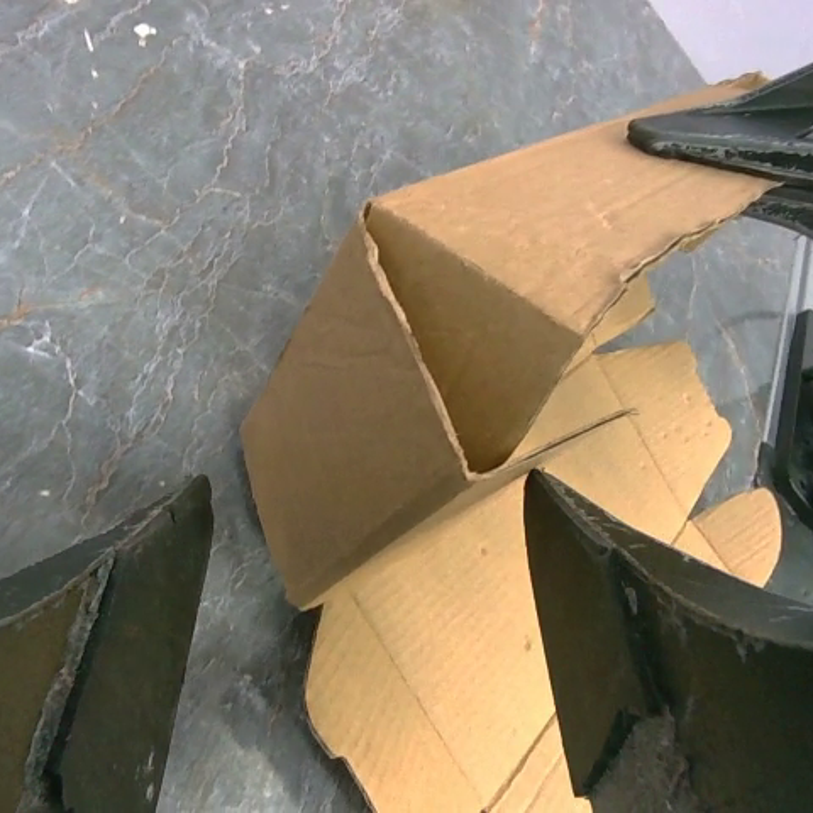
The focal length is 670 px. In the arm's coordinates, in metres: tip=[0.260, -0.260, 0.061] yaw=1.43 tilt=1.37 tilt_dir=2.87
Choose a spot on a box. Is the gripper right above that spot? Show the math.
Box: at (439, 373)
Going straight down, the gripper lands at: (365, 494)
Error right in the picture: about -0.008 m (as if seen from straight overhead; perspective puts the point's pixel right of the landing spot)
Error up in the picture: about 0.011 m
Picture right, in the arm's axes = (cos(yaw), sin(yaw)) = (cos(1.43), sin(1.43)) = (0.140, 0.990)
Picture up, in the arm's axes = (-sin(yaw), cos(yaw)) = (-0.990, 0.140)
Move = error right * picture right + error up * picture up = -0.008 * (0.140, 0.990) + 0.011 * (-0.990, 0.140) = (-0.012, -0.006) m
New position = tip + move = (0.260, -0.260) + (-0.012, -0.006) = (0.248, -0.266) m
Distance to move = sqrt((-0.012)^2 + (-0.006)^2) = 0.013 m
Lined up (within 0.02 m)? 0.013 < 0.02, so yes
